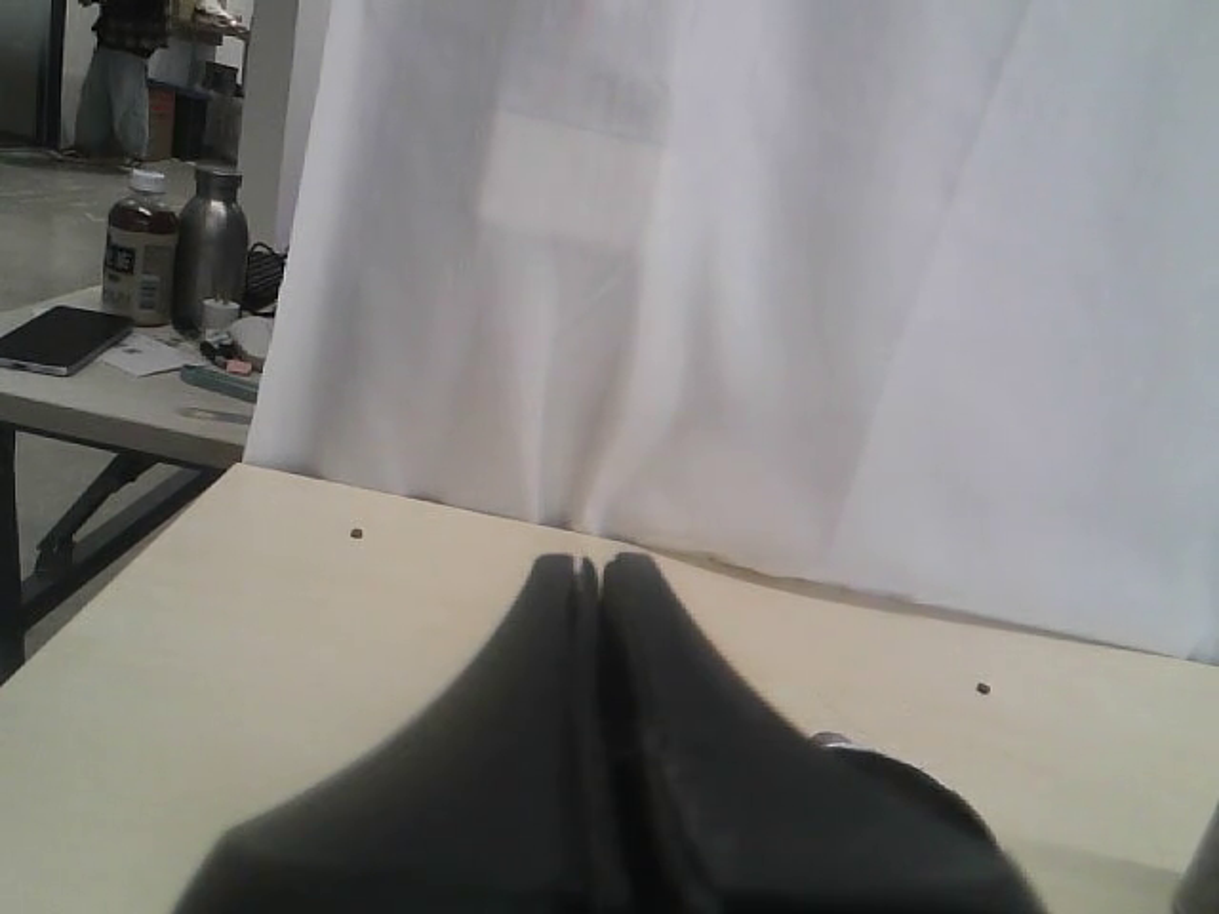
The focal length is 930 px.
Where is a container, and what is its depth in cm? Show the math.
Pixel: (141, 227)
Edges: (134, 320), (148, 170)
Apparent size = √((148 − 134)² + (320 − 170)²) = 151 px
Real size ≈ 16.4 cm
Depth = focal length × real size / apparent size = 930 × 16.4 / 151 = 101.0 cm
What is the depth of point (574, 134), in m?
0.64
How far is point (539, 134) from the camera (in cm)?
63.8
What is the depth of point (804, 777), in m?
0.07
